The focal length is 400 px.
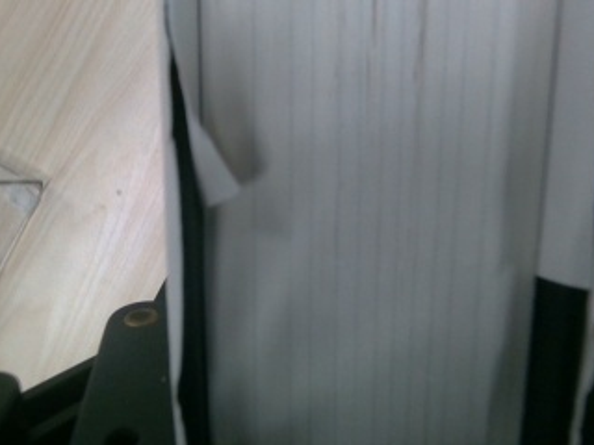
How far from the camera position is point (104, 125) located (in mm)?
255

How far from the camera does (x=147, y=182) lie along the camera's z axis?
26.3 centimetres

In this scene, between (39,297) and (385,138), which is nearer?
(385,138)

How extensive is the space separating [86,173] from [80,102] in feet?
0.150

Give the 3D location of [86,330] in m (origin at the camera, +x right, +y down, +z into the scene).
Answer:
(-0.146, 0.076, 0.269)

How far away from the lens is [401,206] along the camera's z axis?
5.8cm

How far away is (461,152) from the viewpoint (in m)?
0.058

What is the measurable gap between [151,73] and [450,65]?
24.3 cm

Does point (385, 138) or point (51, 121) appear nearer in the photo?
point (385, 138)

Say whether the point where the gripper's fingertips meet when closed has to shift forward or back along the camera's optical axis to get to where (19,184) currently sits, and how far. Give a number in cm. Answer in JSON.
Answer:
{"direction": "forward", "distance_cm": 13.8}

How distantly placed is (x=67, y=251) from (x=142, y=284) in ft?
0.178

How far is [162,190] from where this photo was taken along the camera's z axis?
26.5 cm

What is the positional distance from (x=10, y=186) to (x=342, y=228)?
27.6cm

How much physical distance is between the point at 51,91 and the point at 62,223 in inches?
3.38

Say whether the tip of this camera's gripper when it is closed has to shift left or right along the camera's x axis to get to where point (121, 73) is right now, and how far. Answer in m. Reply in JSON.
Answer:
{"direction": "left", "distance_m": 0.115}

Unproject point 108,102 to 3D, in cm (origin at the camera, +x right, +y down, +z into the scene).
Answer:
(-12.3, -7.8, 25.4)

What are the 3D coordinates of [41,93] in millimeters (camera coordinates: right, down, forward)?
(-165, -83, 248)

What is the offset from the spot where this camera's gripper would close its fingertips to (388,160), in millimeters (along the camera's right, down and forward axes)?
(11, -16, -57)

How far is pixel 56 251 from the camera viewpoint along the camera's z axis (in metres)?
0.261

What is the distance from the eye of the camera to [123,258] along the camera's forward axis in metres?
0.267

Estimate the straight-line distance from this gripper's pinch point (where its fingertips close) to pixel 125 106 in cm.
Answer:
20.0

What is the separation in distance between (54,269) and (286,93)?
0.268 meters

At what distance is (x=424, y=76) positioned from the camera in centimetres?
5.6

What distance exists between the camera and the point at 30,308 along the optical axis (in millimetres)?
263
